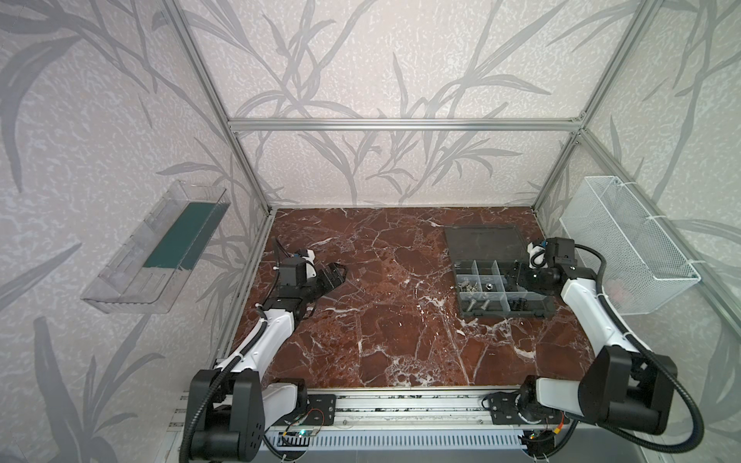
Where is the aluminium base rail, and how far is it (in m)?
(359, 407), 0.768 m
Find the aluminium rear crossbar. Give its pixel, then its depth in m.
(577, 124), 0.957 m
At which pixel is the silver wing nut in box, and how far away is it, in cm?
(465, 286), 96.2 cm
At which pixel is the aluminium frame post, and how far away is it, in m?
(638, 23), 0.736 m
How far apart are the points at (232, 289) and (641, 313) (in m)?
1.246
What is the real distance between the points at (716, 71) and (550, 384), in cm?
73.9
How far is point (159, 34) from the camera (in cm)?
70.6
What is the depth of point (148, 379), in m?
0.678
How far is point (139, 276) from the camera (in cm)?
64.4
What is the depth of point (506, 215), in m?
1.210
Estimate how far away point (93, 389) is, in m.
0.552
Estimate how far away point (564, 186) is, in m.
1.097
